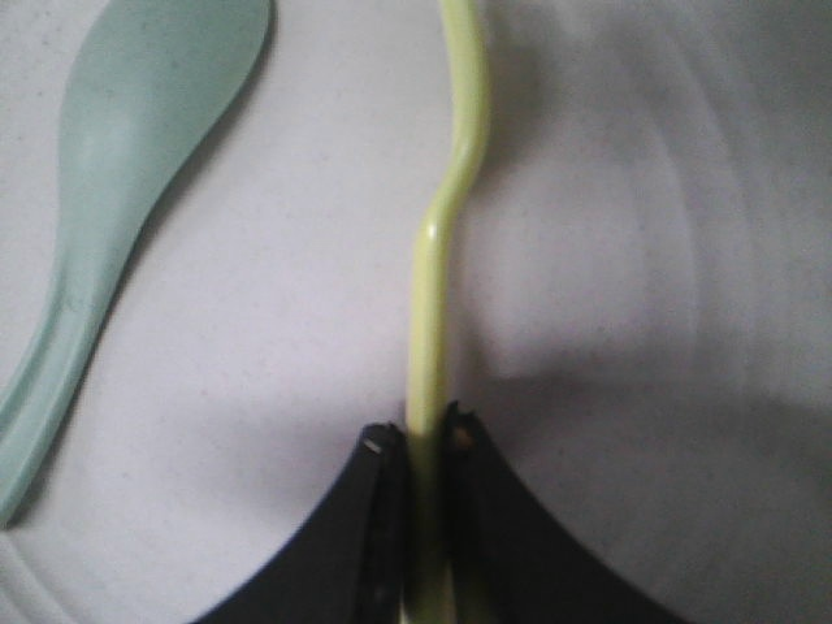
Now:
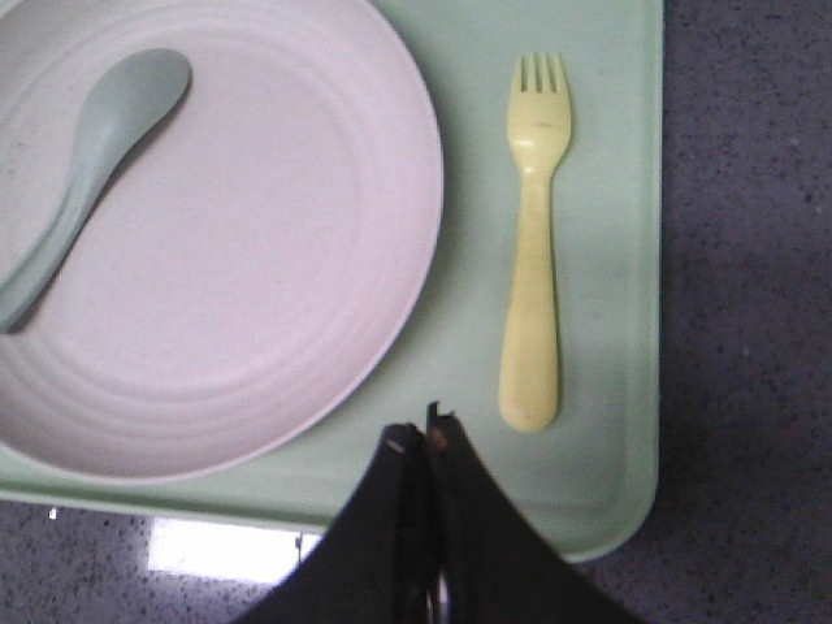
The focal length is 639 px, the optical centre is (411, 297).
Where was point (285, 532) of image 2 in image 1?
out of view
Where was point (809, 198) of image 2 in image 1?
out of view
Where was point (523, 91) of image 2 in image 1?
out of view
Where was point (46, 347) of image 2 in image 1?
[71, 546]
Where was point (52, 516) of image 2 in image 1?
out of view
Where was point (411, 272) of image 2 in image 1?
out of view
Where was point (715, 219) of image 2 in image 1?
out of view
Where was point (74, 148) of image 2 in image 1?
[64, 182]
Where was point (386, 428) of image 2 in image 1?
on the gripper
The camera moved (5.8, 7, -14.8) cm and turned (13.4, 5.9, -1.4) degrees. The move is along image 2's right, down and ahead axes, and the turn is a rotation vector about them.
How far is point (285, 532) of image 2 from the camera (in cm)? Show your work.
In image 1: out of view, so can't triangulate
Depth by eye ≈ 24.9 cm
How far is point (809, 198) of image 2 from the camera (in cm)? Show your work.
In image 1: out of view, so can't triangulate
Depth by eye ≈ 25.4 cm
